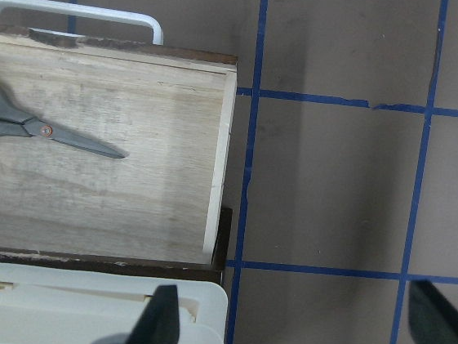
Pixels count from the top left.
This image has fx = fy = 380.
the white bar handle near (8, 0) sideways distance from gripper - Left: 10 in.
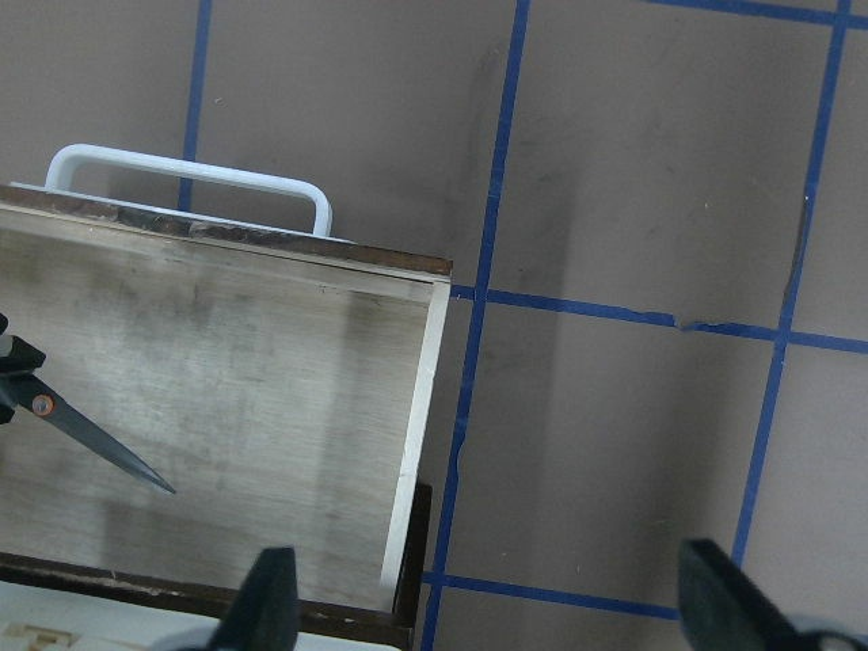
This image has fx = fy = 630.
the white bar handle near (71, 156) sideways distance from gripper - Left: 9 in.
